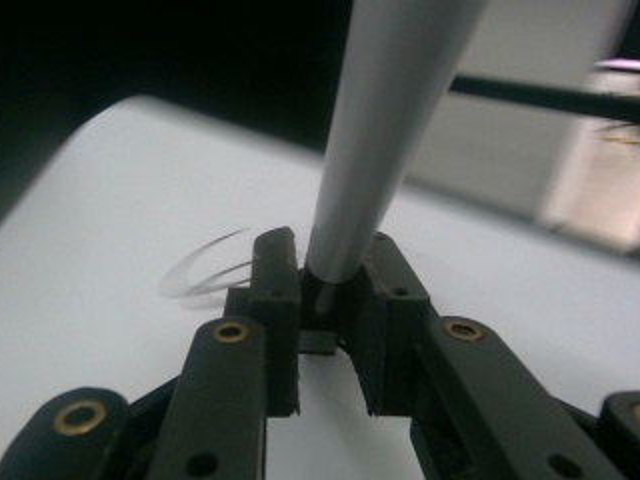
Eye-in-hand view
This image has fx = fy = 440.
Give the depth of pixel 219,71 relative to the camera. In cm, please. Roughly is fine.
119 cm

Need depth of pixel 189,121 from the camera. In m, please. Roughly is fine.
0.19 m

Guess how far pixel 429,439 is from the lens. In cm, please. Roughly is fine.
7 cm

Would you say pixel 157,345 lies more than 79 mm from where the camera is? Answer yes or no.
Yes

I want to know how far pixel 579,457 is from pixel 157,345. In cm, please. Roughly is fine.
12 cm

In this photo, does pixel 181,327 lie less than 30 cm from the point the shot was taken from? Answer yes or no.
Yes

